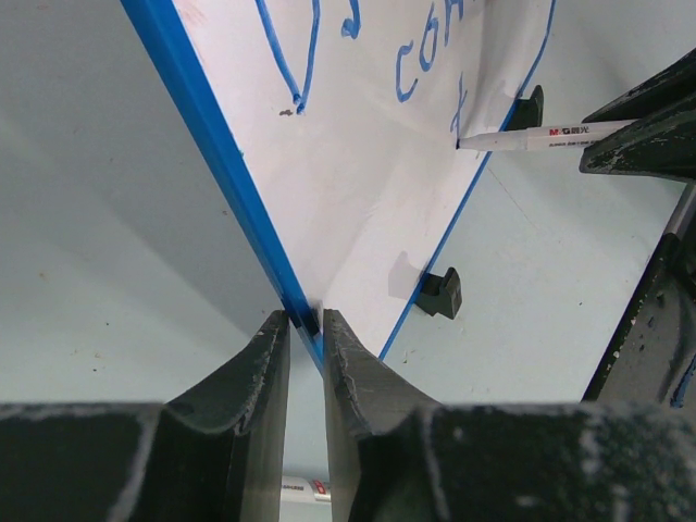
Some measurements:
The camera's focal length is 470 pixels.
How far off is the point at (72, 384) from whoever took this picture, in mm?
186 millimetres
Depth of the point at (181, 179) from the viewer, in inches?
9.0 inches
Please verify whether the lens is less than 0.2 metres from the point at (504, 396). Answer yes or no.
no
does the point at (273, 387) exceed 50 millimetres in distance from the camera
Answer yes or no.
yes
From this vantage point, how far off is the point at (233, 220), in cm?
23.5 centimetres
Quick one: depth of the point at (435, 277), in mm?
253 millimetres
